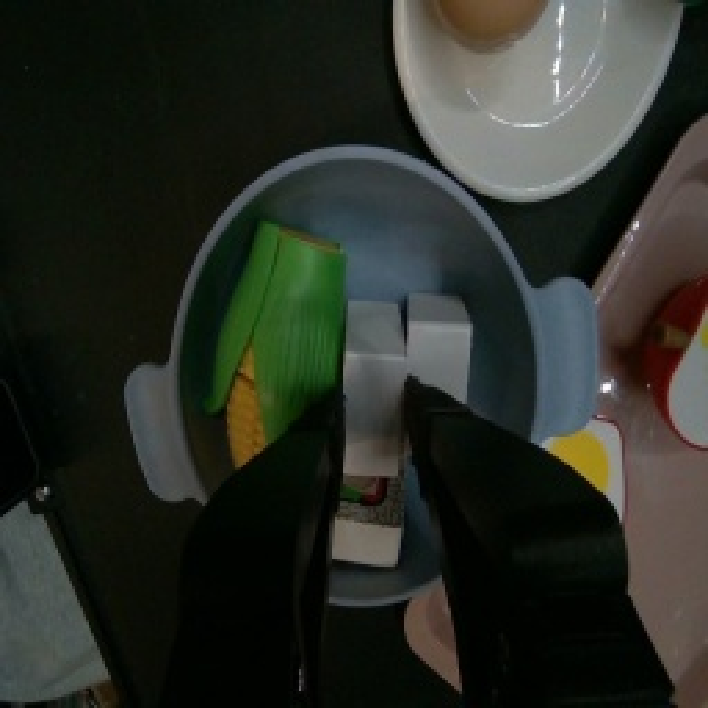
When the white sushi at pixel (x=402, y=347) and the surface at (x=634, y=322) are compared by camera distance, the farther is the surface at (x=634, y=322).
The camera's distance to the bowl at pixel (x=526, y=347) comes out to 14 centimetres.
The camera's distance to the surface at (x=587, y=521) comes out to 7 centimetres.
